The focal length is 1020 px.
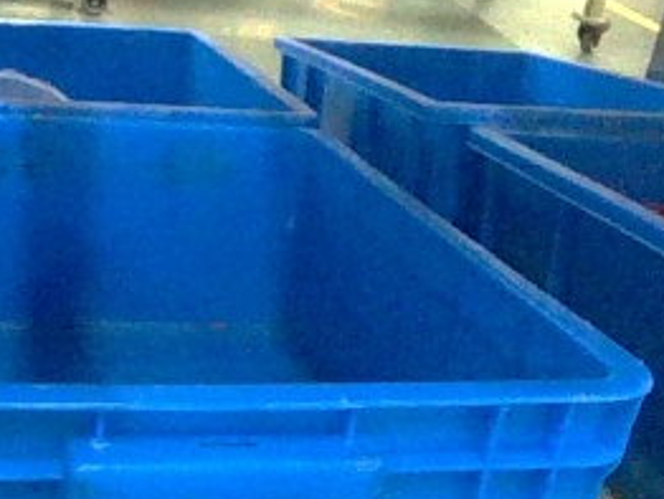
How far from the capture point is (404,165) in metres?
0.905

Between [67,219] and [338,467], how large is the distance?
0.437m

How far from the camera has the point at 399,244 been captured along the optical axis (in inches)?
23.04

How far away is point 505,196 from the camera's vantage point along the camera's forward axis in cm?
77.2

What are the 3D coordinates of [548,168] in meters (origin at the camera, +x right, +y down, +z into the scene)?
(0.144, -0.057, 0.719)

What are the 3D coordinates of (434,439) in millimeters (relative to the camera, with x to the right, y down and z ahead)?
(33, 64, 358)

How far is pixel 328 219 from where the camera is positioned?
70.2 centimetres

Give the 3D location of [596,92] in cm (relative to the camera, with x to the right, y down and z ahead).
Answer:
(27.0, -16.6, 110.1)

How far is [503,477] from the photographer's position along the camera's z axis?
376 millimetres

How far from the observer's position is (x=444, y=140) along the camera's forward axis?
0.843 m

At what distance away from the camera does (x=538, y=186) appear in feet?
2.374

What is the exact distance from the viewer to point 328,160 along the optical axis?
70.5 centimetres

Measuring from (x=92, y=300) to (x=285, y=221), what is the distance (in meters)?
0.156

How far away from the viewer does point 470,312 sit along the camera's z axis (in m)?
0.503
